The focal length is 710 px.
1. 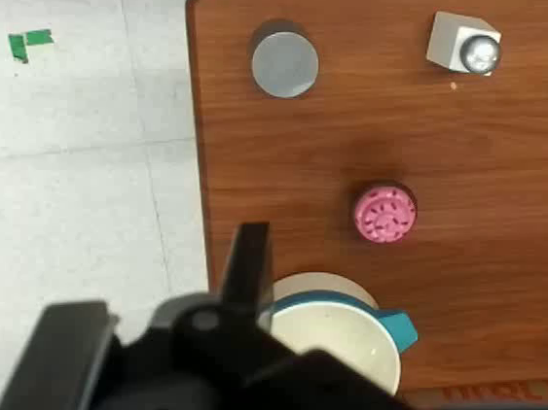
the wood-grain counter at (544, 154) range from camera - 55 cm
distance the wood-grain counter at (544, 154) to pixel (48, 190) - 100 cm
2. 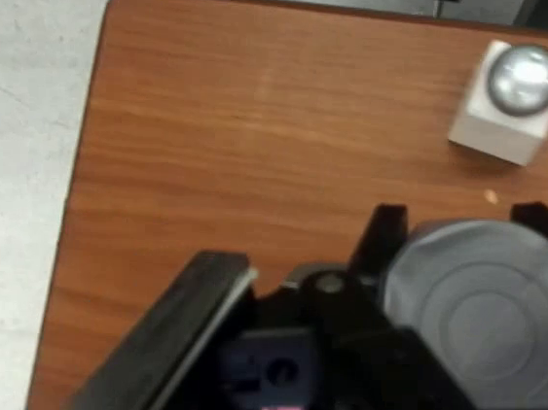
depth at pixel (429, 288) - 13 cm
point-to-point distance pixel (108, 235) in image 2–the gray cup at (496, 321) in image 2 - 24 cm
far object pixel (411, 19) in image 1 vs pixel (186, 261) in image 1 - pixel (186, 261) in image 1
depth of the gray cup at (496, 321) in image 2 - 13 cm
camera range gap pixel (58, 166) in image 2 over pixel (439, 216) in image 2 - 83 cm
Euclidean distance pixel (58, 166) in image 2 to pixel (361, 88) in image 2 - 90 cm
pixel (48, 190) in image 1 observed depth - 134 cm
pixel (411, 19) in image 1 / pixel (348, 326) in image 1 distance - 23 cm
